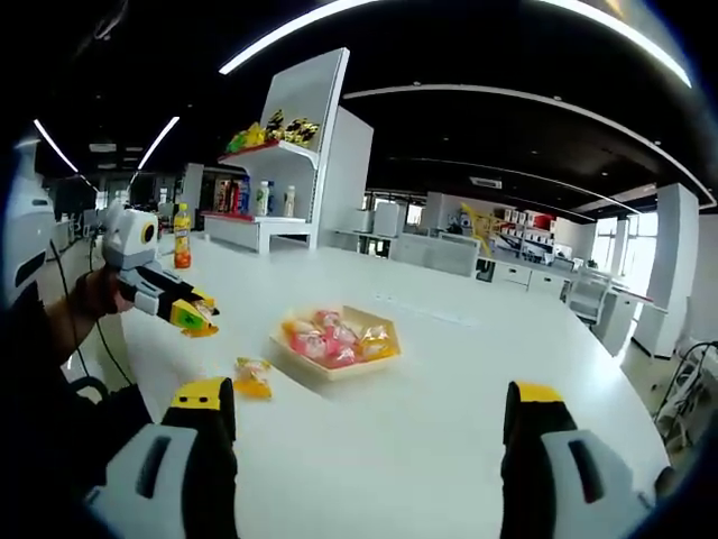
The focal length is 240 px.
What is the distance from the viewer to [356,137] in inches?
126.90

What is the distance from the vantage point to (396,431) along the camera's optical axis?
21.7 centimetres

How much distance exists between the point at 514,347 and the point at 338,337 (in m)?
0.377

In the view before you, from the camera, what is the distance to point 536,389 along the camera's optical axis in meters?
0.076

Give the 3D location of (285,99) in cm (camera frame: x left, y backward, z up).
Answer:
(57.9, -125.0, 118.4)

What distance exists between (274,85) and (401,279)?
1.730m

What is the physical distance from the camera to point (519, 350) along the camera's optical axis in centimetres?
41.1

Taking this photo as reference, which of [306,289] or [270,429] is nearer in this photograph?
[270,429]

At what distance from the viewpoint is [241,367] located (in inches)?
9.95

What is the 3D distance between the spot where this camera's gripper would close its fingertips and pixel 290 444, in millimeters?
158

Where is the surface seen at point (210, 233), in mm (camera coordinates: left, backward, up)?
(1010, -1248, 236)

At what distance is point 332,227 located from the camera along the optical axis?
10.420ft

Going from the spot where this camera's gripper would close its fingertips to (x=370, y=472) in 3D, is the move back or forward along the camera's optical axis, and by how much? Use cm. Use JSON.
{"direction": "forward", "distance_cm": 3.3}

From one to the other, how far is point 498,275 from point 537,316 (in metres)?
1.654

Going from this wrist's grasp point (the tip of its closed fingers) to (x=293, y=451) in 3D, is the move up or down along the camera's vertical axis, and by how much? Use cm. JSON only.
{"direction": "down", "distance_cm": 12.1}

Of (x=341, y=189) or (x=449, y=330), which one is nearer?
(x=449, y=330)

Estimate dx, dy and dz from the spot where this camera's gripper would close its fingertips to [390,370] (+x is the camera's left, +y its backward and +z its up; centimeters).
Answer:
(-2.2, -21.0, -9.7)

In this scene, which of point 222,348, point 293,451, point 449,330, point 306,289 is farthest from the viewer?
point 306,289

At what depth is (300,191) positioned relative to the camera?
1.240 metres

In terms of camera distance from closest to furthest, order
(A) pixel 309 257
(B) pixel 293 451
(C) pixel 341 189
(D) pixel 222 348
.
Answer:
1. (B) pixel 293 451
2. (D) pixel 222 348
3. (A) pixel 309 257
4. (C) pixel 341 189

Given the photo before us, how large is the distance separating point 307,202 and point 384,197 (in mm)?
5650

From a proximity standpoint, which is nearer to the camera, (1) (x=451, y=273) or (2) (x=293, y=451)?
(2) (x=293, y=451)

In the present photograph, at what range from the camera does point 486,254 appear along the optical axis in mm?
2477

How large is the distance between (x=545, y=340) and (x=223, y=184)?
5.825 ft

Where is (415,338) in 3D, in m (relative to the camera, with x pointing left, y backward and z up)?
(-0.092, -0.449, -0.136)

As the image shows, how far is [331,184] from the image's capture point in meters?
2.984

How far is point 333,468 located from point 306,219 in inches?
48.40
